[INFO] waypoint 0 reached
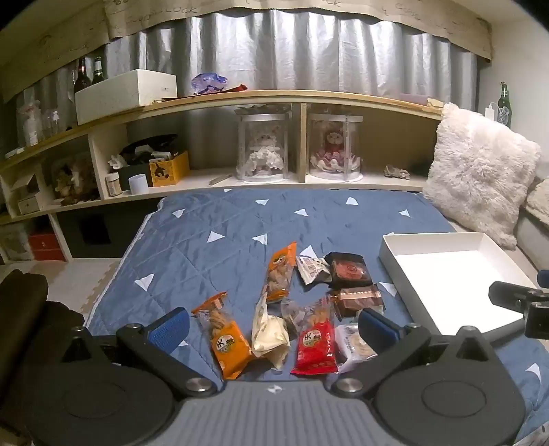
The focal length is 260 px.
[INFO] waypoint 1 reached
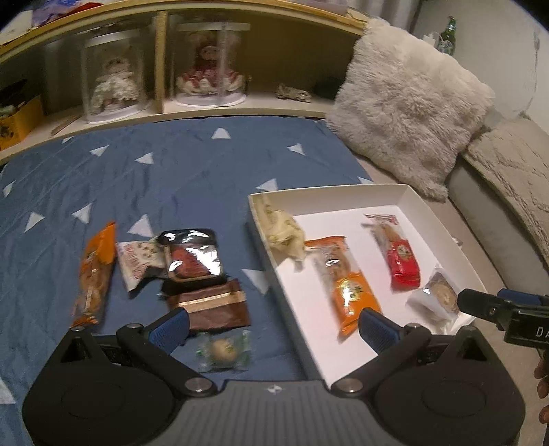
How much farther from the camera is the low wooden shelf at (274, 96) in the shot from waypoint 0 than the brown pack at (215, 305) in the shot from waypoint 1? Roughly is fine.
0.34 meters

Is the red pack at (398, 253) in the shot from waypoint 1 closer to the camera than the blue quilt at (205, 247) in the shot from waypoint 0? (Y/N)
Y

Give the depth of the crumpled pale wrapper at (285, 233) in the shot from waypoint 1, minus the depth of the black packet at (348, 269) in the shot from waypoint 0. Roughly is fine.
-0.14 meters

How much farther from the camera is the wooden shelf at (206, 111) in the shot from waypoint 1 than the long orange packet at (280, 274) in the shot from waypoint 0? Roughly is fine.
0.09 meters

